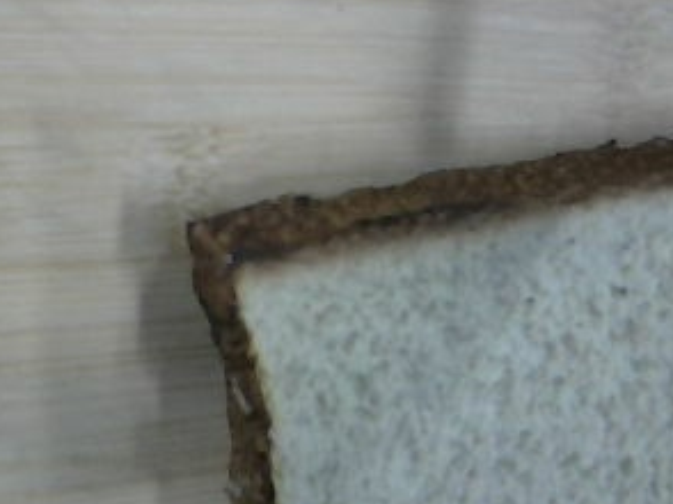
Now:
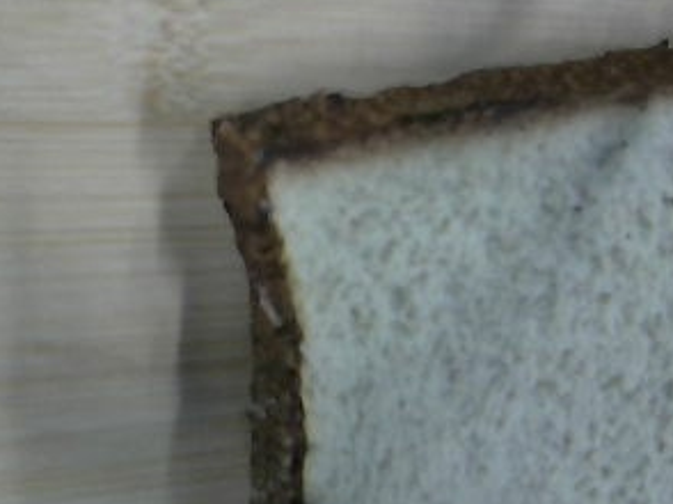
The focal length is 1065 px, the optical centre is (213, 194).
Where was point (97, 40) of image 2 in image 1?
[119, 187]
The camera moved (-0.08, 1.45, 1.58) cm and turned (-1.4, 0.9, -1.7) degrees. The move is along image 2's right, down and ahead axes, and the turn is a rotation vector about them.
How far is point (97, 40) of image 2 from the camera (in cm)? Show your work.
In image 1: (119, 187)
Lens distortion: small
Without the rotation = (119, 187) rotated by (1.4, -0.9, 1.7) degrees = (103, 158)
Parallax in y = 158 - 40 = 118 px
Pixels from centre = 158 - 194 = -36 px
Depth = (focal length * move down - pixels from centre * move ahead) / parallax = (1065 * 1.45 - (-36) * 1.58) / 118 = (1544.25 - (-56.88)) / 118 = 1601.13 / 118 = 13.6 cm
